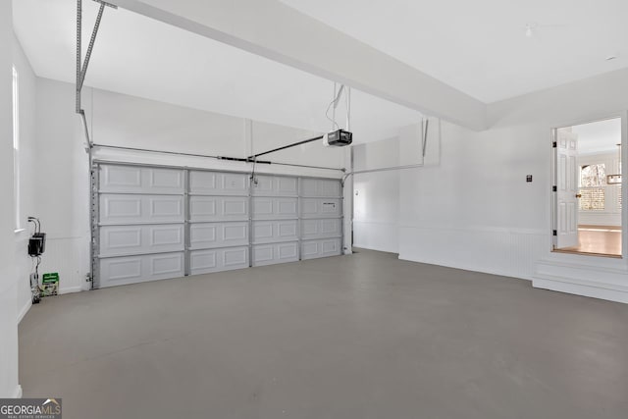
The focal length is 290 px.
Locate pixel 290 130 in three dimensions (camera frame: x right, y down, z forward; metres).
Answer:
(-0.56, -1.90, 7.11)

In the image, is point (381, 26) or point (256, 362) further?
point (381, 26)

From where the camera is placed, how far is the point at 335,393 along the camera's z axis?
1.97 metres

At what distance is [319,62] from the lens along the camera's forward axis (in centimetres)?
304

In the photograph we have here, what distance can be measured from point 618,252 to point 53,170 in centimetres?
905

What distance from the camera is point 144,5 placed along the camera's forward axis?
2127mm

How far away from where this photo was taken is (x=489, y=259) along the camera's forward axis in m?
5.60

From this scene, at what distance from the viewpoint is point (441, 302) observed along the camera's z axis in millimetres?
3887

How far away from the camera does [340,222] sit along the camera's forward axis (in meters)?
8.11

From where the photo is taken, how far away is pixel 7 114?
175cm

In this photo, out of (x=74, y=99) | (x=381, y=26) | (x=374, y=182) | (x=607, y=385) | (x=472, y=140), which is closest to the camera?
(x=607, y=385)

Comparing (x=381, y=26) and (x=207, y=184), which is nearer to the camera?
(x=381, y=26)

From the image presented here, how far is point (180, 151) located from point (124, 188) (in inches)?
45.8

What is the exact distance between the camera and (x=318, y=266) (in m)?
6.45

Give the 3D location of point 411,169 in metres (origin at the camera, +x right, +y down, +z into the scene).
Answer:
(2.30, -0.95, 6.93)

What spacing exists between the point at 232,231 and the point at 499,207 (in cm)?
526

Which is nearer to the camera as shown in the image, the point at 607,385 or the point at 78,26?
the point at 607,385

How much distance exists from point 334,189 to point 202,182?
349 centimetres

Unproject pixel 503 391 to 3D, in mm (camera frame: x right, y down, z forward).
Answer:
(1289, 1232, 1996)

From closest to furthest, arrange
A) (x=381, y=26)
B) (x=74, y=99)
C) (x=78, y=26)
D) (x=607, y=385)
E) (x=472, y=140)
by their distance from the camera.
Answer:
(x=607, y=385) < (x=78, y=26) < (x=381, y=26) < (x=74, y=99) < (x=472, y=140)

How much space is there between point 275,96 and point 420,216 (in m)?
4.11

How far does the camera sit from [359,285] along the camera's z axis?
4828mm

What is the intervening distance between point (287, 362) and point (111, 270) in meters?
4.05
